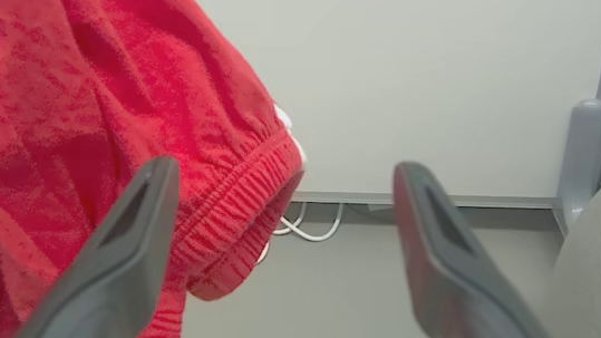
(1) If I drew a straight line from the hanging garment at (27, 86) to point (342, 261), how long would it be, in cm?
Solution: 74.9 cm
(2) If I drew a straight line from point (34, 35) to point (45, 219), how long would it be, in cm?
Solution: 4.2 cm
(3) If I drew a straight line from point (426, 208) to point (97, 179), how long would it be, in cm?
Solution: 8.2 cm
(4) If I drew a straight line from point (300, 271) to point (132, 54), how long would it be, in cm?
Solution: 71.8 cm
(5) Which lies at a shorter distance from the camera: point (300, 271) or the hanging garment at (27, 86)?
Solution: The hanging garment at (27, 86)
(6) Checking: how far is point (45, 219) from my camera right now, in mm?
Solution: 127 mm
